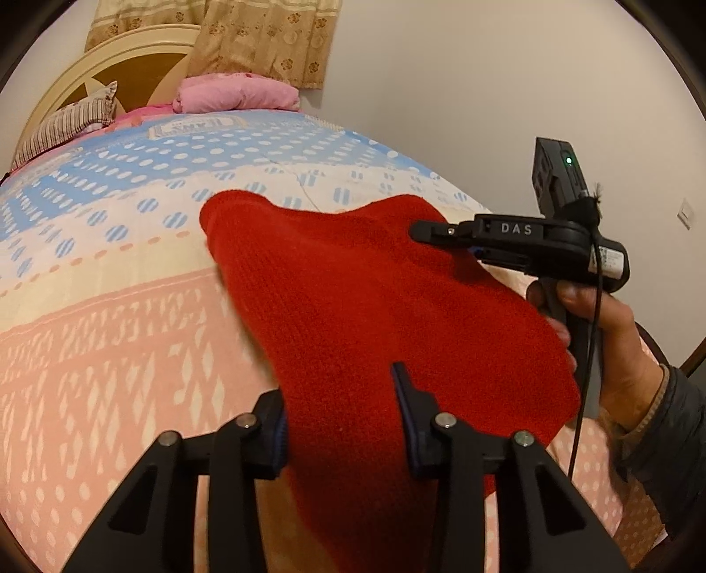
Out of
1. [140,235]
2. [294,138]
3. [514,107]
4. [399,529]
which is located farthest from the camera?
[514,107]

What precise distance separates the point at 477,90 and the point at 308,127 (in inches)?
41.45

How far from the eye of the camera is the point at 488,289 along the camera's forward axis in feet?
0.58

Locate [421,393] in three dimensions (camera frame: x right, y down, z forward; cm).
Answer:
(2.8, 3.3, 9.0)

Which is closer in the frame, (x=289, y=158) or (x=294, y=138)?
(x=289, y=158)

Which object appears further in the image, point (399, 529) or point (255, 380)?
point (255, 380)

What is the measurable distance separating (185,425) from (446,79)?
71.10 inches

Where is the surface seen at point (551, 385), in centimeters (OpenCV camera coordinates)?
(12.5, 5.1, 12.1)

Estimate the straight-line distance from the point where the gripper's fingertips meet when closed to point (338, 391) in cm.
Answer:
4.1

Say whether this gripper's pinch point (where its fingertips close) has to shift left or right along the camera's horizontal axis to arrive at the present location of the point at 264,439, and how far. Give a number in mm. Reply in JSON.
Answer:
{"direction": "left", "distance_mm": 24}

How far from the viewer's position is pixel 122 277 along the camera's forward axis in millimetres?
175

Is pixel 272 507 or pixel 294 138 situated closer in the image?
pixel 272 507

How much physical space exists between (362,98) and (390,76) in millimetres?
270

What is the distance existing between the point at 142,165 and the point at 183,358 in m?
0.44

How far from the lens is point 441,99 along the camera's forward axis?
1186 mm

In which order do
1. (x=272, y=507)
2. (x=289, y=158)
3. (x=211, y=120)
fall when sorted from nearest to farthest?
(x=272, y=507), (x=289, y=158), (x=211, y=120)

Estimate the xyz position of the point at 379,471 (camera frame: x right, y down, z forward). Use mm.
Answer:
(11, 54, 73)

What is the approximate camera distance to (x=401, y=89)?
54.13 inches

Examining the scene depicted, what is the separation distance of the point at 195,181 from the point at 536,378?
1.388 ft

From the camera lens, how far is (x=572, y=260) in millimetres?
120

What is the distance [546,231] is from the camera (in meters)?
0.12

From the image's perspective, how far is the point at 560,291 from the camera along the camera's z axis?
0.14 m

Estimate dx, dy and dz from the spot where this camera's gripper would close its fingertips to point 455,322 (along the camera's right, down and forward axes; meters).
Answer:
(0.069, -0.021, 0.027)

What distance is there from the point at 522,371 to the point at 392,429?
0.339 ft

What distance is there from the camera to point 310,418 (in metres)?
0.08

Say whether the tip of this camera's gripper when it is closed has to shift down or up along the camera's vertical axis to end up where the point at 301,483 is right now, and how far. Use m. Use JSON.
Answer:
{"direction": "down", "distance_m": 0.028}

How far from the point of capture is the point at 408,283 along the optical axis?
0.18 m
